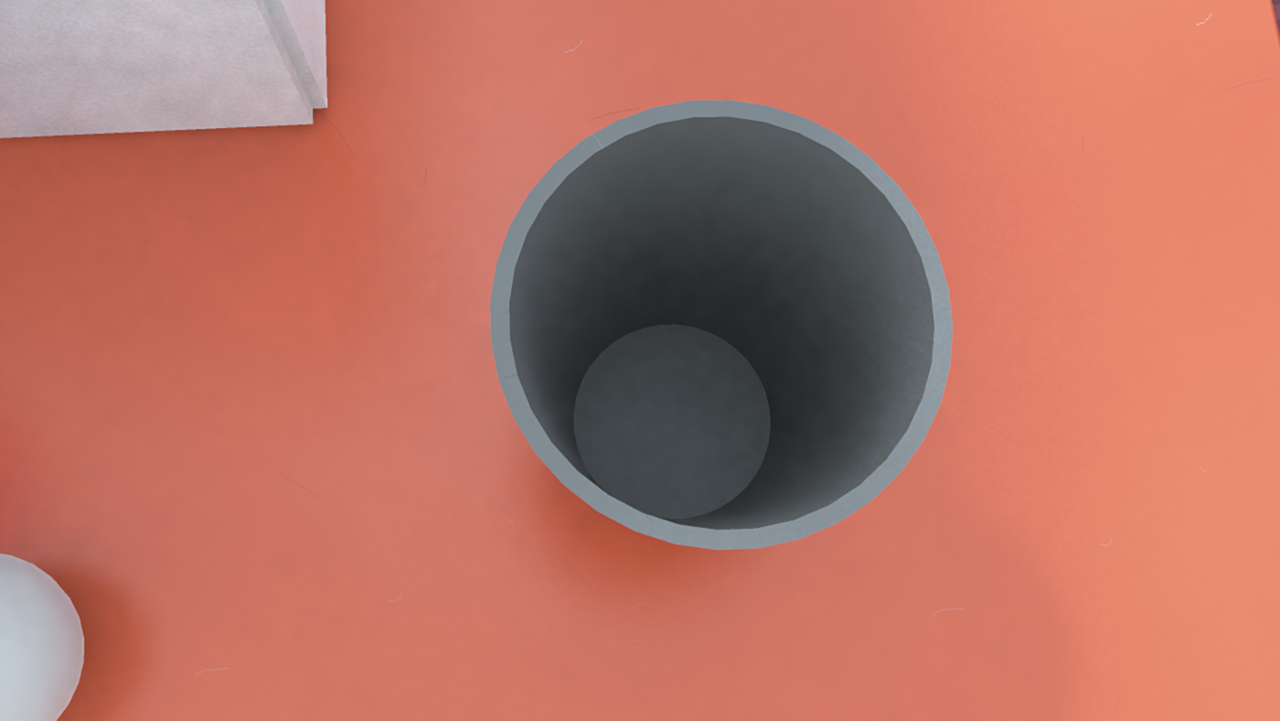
[request] distance the surface at column 638, row 285 and the cup seen at column 720, row 324
Round it.
[reply] 0.03 meters
[request] Can you estimate how far the surface at column 393, row 231 is from the surface at column 762, row 230? Round it.
[reply] 0.10 meters
[request] Find the depth of the surface at column 762, row 230. Round it.
[reply] 0.24 meters
